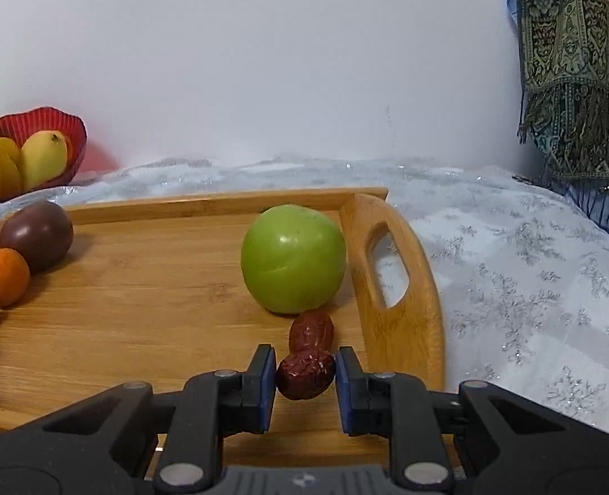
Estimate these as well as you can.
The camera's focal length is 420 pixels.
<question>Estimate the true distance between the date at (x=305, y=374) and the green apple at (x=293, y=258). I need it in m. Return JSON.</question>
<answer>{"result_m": 0.09}</answer>
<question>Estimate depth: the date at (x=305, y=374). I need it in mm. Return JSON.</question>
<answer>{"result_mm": 131}</answer>
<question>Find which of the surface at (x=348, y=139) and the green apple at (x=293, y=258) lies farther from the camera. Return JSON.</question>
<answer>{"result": "surface at (x=348, y=139)"}</answer>
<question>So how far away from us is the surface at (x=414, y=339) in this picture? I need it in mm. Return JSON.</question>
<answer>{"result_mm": 181}</answer>
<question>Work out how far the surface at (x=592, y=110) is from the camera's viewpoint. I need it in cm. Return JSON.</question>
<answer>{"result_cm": 48}</answer>
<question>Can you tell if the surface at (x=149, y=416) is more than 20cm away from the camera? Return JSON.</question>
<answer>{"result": false}</answer>
